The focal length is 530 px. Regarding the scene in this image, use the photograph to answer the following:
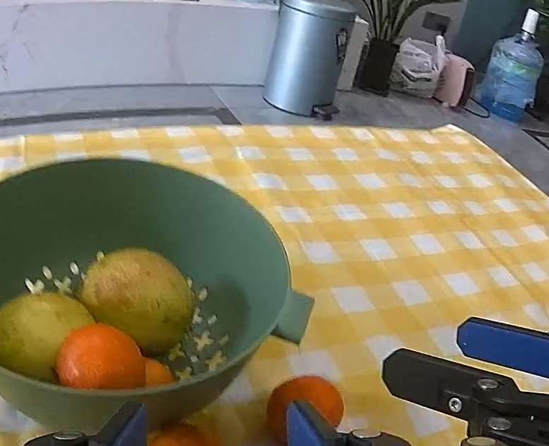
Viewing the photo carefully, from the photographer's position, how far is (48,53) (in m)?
1.487

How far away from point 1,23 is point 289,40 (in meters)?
0.910

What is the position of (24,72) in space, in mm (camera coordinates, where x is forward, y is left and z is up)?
(1483, 770, 498)

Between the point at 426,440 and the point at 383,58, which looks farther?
the point at 383,58

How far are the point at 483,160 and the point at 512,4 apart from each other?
227.6 centimetres

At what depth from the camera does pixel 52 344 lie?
0.239 metres

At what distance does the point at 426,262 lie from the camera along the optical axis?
475mm

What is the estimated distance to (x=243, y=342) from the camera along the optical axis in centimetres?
30.4

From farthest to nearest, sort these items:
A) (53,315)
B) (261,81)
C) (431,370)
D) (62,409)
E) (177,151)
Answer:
(261,81), (177,151), (53,315), (62,409), (431,370)

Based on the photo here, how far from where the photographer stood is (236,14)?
1694 millimetres

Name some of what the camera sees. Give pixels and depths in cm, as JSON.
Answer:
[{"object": "yellow check cloth", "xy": [426, 240], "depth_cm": 50.4}, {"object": "green bowl", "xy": [46, 269], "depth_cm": 34.1}]

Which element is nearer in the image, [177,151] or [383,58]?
[177,151]

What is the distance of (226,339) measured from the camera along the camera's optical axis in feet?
1.074

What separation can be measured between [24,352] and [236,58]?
1686mm

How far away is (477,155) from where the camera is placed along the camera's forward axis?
72.9 centimetres

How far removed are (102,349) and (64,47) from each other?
5.030 ft

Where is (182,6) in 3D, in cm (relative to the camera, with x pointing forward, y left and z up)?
(160.1, 28.1, 71.5)

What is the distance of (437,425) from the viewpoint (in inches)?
12.56
